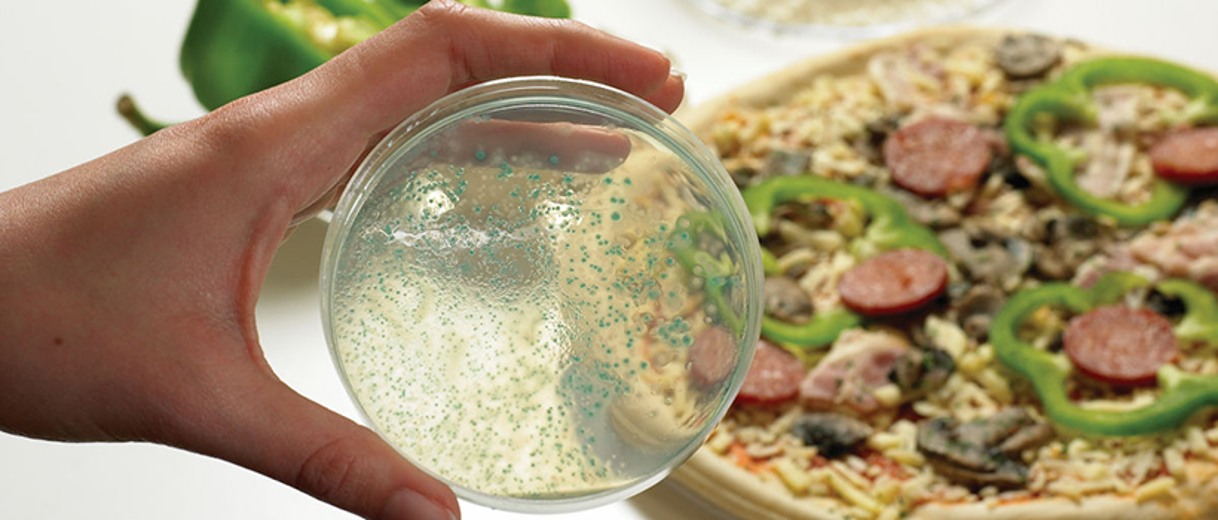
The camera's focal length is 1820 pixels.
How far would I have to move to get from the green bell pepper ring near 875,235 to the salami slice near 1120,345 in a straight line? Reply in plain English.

It's about 3.3 inches.

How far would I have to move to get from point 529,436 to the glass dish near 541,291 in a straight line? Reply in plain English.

It's about 1.3 inches.

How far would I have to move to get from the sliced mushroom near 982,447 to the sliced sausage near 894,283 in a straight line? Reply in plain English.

It's about 2.4 inches.

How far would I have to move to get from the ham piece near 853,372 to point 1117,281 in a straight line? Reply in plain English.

It's about 3.4 inches.

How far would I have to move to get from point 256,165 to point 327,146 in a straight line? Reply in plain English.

It's about 0.7 inches.

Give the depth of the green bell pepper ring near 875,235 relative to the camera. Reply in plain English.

Depth: 22.1 inches.

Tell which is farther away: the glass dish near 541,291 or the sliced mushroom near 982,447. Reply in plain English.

Probably the sliced mushroom.

